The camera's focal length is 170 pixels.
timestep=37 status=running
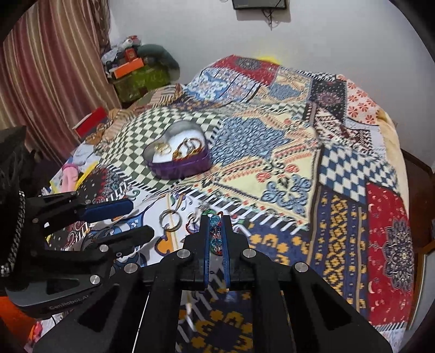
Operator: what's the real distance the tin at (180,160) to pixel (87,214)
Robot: Approximately 127 mm
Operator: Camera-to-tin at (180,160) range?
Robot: Approximately 209 mm
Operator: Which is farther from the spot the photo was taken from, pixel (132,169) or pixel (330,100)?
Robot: Pixel (330,100)
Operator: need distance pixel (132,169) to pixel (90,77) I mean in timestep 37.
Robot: Approximately 1769 mm
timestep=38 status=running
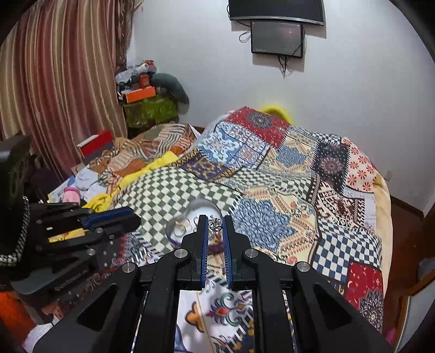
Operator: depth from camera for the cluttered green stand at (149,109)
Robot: Approximately 1390 mm
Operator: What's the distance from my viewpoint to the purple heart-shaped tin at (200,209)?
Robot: Approximately 307 mm
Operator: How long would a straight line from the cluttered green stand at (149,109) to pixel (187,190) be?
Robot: Approximately 1347 mm
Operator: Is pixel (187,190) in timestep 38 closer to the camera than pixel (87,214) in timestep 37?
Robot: No
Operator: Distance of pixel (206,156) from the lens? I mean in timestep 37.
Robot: Approximately 218 mm
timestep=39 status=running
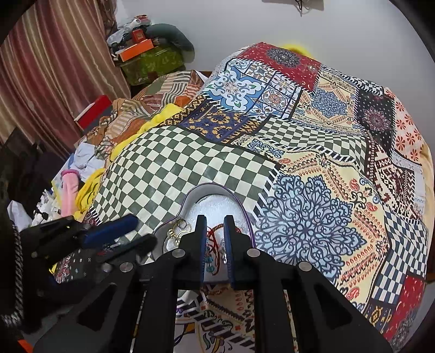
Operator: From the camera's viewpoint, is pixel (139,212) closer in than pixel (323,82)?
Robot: Yes
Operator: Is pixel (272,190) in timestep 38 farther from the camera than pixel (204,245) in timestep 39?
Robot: Yes
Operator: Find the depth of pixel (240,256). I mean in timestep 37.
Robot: Approximately 79 mm
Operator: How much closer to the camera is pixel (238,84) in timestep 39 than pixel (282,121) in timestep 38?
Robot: 319 mm
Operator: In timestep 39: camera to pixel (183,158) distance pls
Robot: Approximately 219 mm
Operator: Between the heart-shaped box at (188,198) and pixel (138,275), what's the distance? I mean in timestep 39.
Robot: Approximately 108 mm
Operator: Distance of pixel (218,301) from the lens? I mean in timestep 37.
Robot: Approximately 100 mm
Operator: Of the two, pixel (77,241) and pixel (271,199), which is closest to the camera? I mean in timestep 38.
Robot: Pixel (77,241)
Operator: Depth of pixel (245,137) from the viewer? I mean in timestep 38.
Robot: Approximately 580 mm
